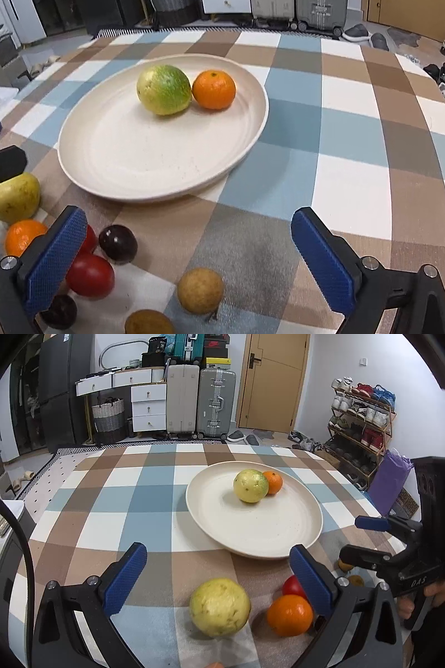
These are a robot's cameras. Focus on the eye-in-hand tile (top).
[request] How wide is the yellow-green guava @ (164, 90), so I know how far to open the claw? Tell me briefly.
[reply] Width-wise, the yellow-green guava @ (164, 90) comes in at 4.9 cm.
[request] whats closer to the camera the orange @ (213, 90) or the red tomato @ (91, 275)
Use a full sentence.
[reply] Between the orange @ (213, 90) and the red tomato @ (91, 275), the lens is nearest to the red tomato.
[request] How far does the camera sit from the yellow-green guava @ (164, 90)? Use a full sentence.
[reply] In camera coordinates, the yellow-green guava @ (164, 90) has a depth of 21.4 cm.
